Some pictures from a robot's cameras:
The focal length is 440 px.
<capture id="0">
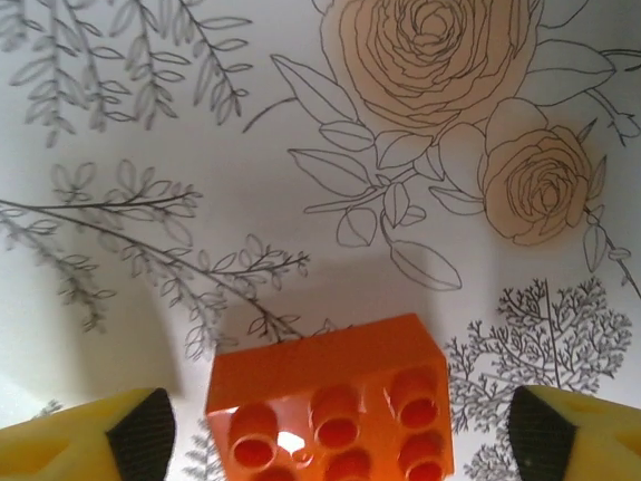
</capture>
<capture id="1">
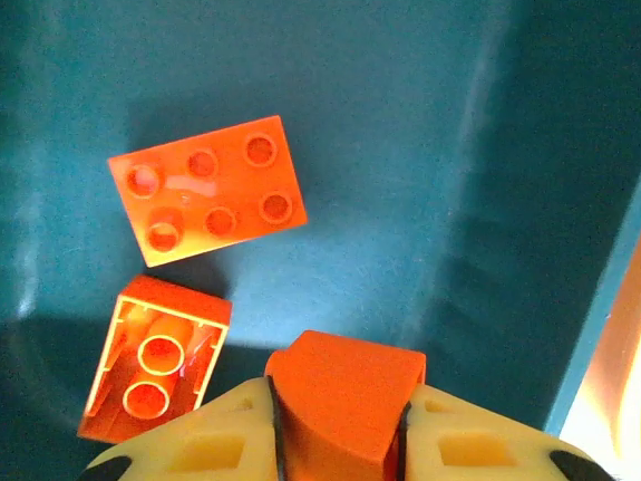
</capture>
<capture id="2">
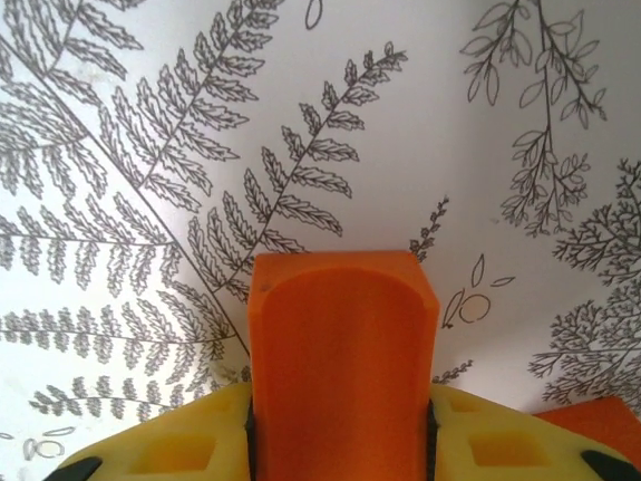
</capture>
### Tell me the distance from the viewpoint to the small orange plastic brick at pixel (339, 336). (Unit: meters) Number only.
0.080

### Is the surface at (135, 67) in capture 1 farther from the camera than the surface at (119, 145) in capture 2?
yes

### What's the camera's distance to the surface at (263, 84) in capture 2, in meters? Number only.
0.072

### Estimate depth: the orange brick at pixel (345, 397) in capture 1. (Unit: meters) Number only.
0.079

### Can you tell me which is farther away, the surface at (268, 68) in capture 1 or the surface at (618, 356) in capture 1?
surface at (268, 68) in capture 1

